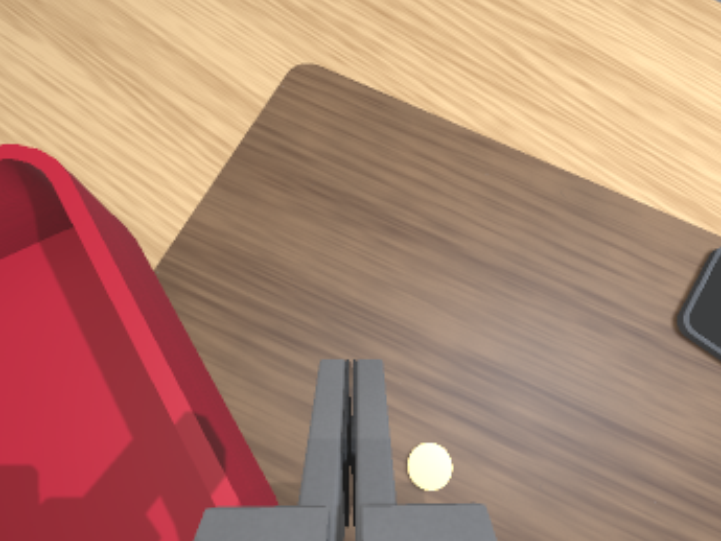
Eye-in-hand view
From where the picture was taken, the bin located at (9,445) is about 19.2cm away.
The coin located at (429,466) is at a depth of 20.2cm.
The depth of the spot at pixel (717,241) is 27.6cm.
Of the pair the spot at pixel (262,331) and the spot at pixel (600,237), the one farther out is the spot at pixel (600,237).
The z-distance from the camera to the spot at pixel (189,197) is 26.1cm.
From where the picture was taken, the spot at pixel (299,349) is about 22.5cm away.
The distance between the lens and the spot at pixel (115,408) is 20.3cm.
